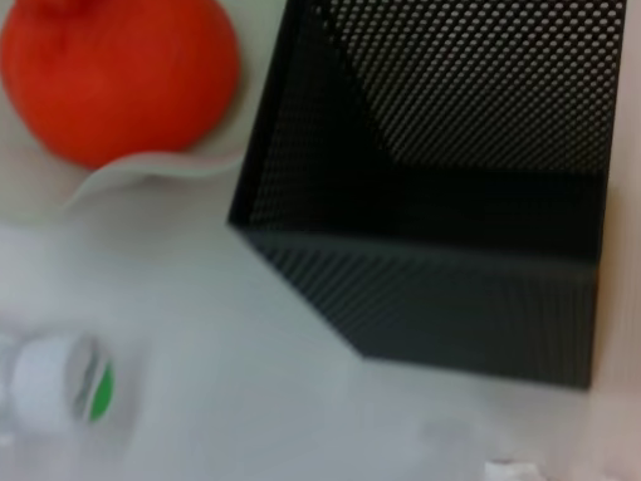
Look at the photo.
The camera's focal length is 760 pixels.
Of the spot at pixel (306, 28) and the spot at pixel (517, 412), which lies nearer to the camera?

The spot at pixel (306, 28).

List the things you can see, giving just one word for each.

Tomato, holder, bottle, plate

Which lies at a shorter distance from the camera: the spot at pixel (313, 304) or the spot at pixel (27, 98)?

The spot at pixel (313, 304).

Along the viewing direction, how far away is the spot at pixel (473, 206)? Use millimetres.

255 mm.

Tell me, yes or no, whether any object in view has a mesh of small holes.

Yes, there is an object with a mesh of small holes.

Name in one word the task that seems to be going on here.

Tidying

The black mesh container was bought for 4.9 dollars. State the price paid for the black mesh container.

The black mesh container cost 4.9 dollars.

what is distance of the pen holder near (450, 180) to the camera
Use millimetres.

260 mm.

